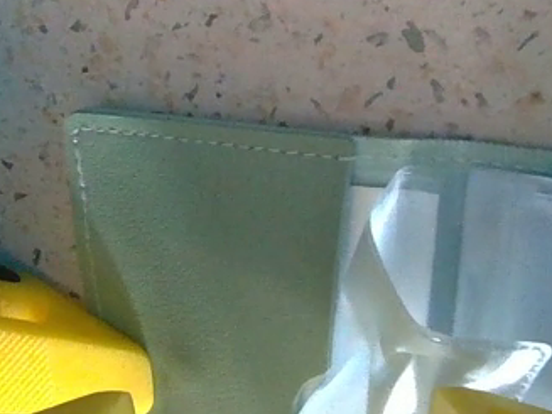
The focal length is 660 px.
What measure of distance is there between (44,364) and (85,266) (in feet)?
0.076

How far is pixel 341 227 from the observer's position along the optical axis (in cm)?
12.0

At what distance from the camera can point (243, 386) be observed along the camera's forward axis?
5.41 inches

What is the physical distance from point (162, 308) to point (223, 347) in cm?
1.5

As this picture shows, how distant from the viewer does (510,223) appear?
109 mm

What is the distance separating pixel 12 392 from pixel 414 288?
0.082 meters

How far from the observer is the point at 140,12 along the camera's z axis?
0.408ft

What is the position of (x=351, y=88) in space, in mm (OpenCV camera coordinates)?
(13, -20, 113)

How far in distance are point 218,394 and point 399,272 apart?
4.9cm

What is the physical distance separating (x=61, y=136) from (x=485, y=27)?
88 millimetres

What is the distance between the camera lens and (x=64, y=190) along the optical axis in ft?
0.468

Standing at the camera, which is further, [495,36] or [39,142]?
[39,142]

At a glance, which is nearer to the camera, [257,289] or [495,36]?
[495,36]

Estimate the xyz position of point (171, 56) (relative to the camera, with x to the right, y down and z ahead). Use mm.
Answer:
(-20, -29, 125)

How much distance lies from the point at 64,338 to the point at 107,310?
0.015m

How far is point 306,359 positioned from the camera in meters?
0.130

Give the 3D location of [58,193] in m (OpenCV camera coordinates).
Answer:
(-0.048, -0.003, 0.144)

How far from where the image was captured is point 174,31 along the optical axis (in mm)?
123

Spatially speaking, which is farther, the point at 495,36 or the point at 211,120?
the point at 211,120

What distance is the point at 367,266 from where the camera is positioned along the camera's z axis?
117 millimetres

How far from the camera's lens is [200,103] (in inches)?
4.91
